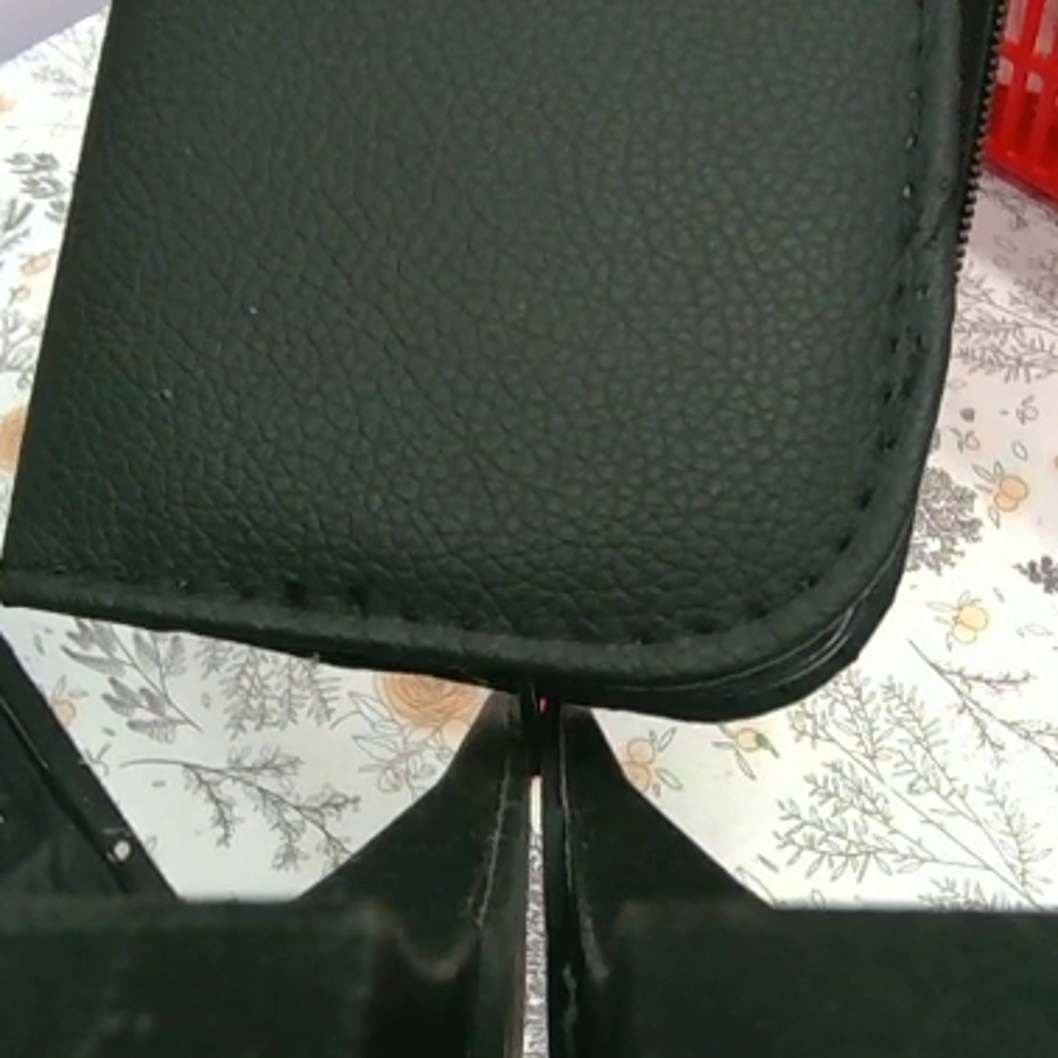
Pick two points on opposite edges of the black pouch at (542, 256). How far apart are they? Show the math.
Actual size ~ 8.7 cm
Endpoints: (80, 178), (949, 325)
Apparent size = sqrt((949 - 80)**2 + (325 - 178)**2) = 881 px
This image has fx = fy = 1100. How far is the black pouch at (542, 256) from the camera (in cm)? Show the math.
Distance from the camera = focal length * actual size / apparent size = 1100 * 8.7 / 881 = 10.9 cm
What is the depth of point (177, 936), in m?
0.034
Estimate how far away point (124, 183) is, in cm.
10.9
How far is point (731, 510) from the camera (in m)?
0.098
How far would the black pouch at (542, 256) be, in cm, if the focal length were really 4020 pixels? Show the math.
Distance from the camera = focal length * actual size / apparent size = 4020 * 8.7 / 881 = 39.7 cm
